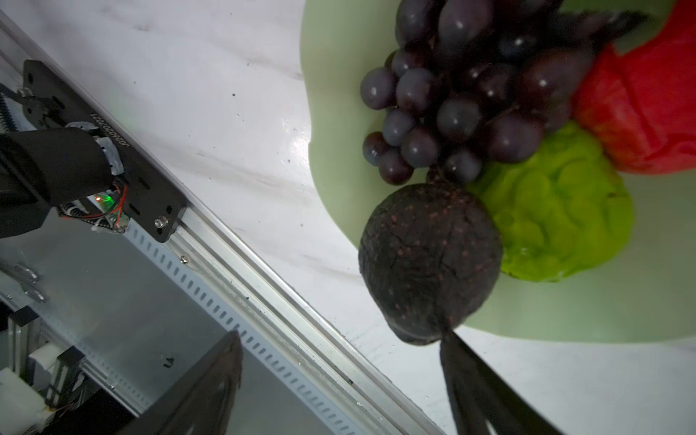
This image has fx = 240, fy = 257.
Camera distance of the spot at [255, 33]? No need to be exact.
approx. 7 in
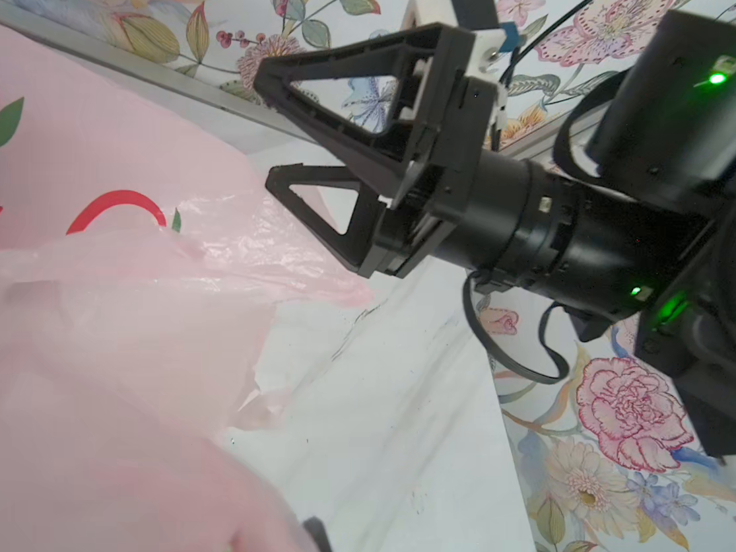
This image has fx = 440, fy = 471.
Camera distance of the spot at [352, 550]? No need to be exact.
approx. 17 in
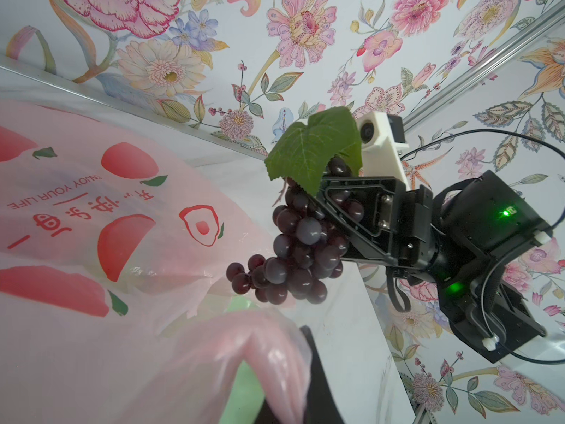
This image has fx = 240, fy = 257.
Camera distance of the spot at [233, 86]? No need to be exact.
approx. 21 in
